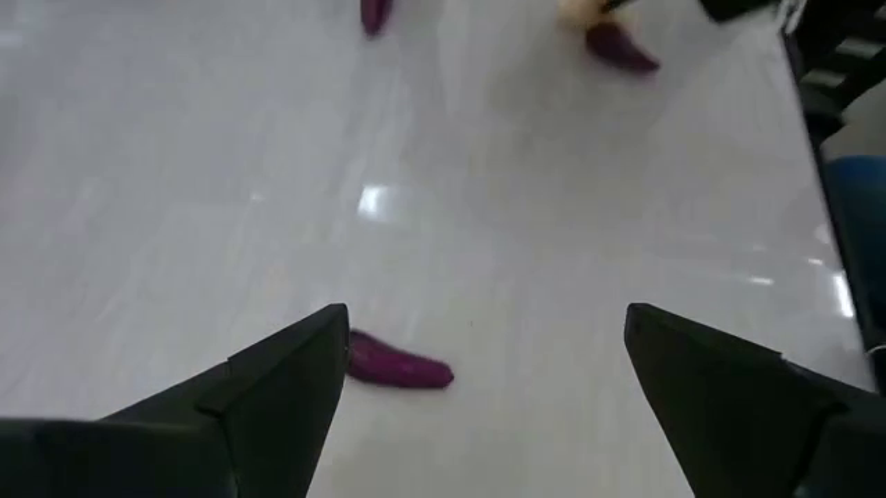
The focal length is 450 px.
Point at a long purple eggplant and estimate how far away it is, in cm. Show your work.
Position in the image: (607, 39)
Endpoints: (593, 27), (642, 74)
Apparent span = √((642 - 593)² + (74 - 27)²) = 68 px
Actual span ≈ 5.2 cm
Distance = focal length × actual span / apparent span = 450 × 5.2 / 68 = 34.4 cm
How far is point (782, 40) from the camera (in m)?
0.379
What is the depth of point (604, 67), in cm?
34.0
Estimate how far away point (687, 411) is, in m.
0.084
